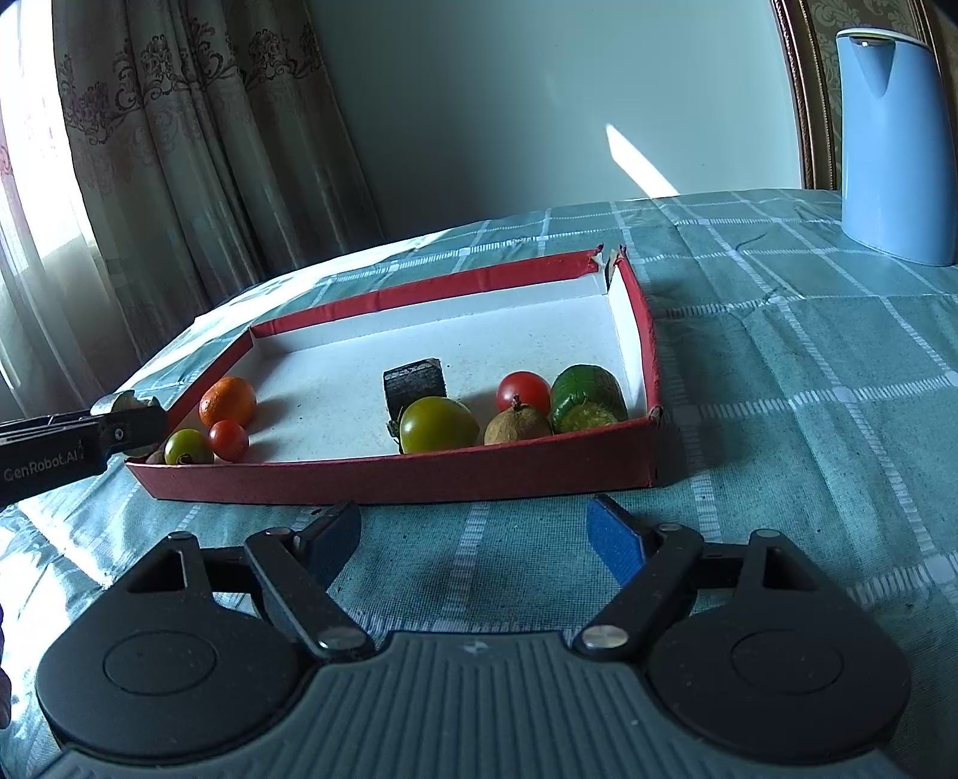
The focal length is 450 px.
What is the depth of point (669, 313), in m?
0.27
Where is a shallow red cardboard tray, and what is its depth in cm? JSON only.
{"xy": [617, 455], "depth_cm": 15.5}
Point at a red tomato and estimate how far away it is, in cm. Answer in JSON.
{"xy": [227, 436], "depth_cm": 24.4}
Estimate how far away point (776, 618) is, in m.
0.05
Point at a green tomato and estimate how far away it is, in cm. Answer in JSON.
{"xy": [434, 423], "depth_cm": 19.0}
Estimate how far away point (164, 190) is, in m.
0.75
